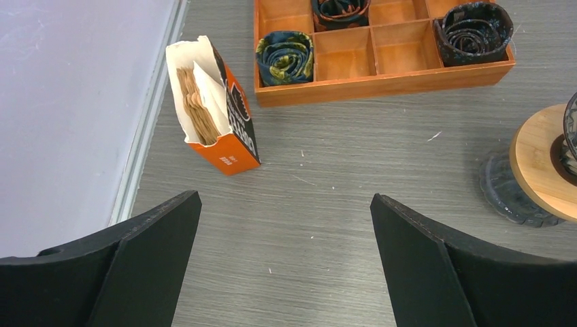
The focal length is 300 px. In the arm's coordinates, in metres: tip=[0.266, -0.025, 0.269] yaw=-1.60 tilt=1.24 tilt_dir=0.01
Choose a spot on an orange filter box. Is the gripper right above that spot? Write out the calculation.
Orange filter box: pixel (233, 153)
Spot straight below the gripper: (307, 247)
Offset right in the image ≈ -0.082 m
Offset up in the image ≈ 0.102 m
Image right, in the arm's axes = (cos(yaw), sin(yaw)) = (cos(-1.60), sin(-1.60)) = (-0.029, -1.000)
Image up, in the arm's axes = (-sin(yaw), cos(yaw)) = (1.000, -0.029)
Move = offset right × image right + offset up × image up = -0.082 × (-0.029, -1.000) + 0.102 × (1.000, -0.029) = (0.104, 0.079) m
New position = tip + move = (0.266, -0.025) + (0.104, 0.079) = (0.370, 0.054) m
Distance to move = √(0.104² + 0.079²) = 0.131 m
Lined up (within 0.02 m)? 0.131 ≥ 0.02, so no
